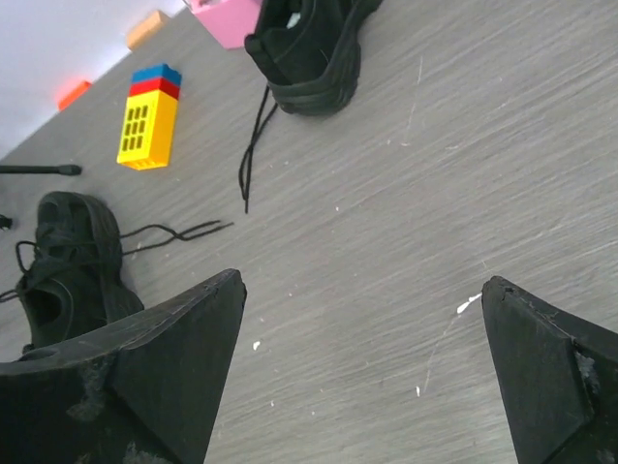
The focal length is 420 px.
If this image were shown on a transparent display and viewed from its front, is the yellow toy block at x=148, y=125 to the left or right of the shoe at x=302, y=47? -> left
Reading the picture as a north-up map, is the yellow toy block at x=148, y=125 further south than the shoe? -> yes
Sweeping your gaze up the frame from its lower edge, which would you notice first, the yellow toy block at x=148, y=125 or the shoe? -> the yellow toy block
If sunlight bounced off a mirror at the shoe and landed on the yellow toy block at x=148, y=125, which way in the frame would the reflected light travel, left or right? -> left
